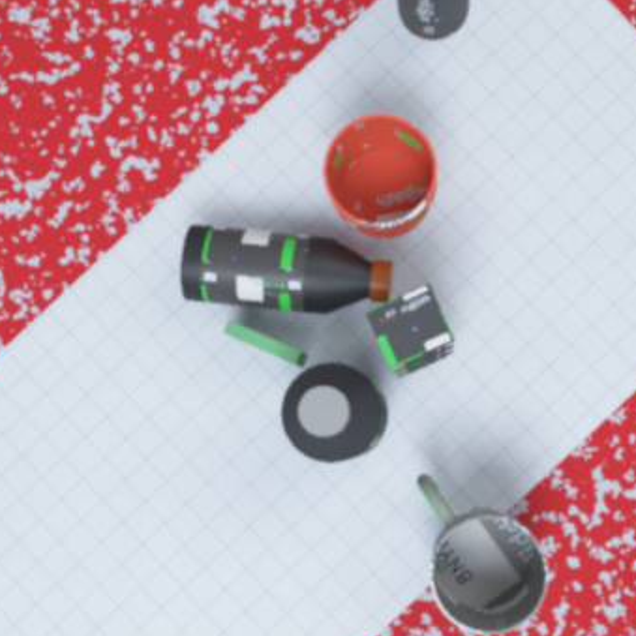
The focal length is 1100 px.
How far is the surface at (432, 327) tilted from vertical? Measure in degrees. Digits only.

90

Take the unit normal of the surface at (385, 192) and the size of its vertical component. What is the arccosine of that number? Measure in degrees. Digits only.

0

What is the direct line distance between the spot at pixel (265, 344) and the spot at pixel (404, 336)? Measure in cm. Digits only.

13

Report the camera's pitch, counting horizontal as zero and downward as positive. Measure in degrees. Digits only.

81

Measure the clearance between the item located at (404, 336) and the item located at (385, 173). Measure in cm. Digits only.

5

